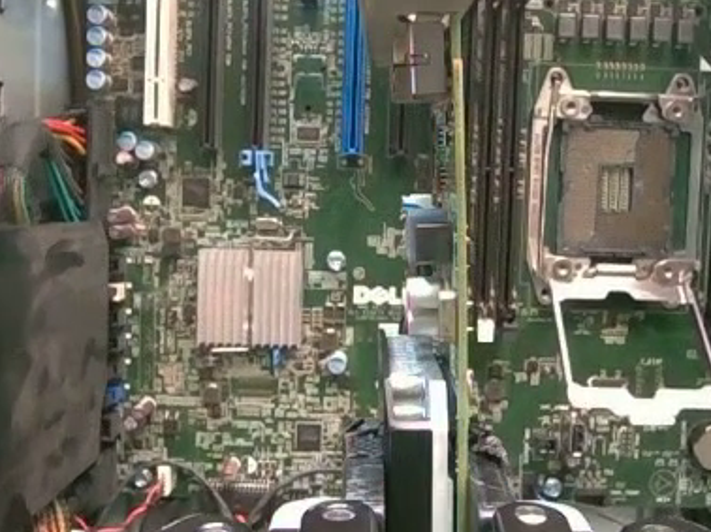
- Checking: how far is the gpu at [422, 495] from my camera right now?
- 0.126 m
- Can you estimate how far the gpu at [422, 495] is from the motherboard at [256, 147]?
- 0.213 m
- Find the distance between the spot at [599, 72] and the camera.
- 0.315 m
- So which is further, the motherboard at [256, 147] or the spot at [412, 510]?
- The motherboard at [256, 147]
- Check whether the distance from the camera to the spot at [205, 469] exceeds 0.2 m. True or false?
- True
- Need depth of the spot at [113, 279] from the camera.
- 0.325 m
- i need the depth for the spot at [333, 453]
- 0.335 m
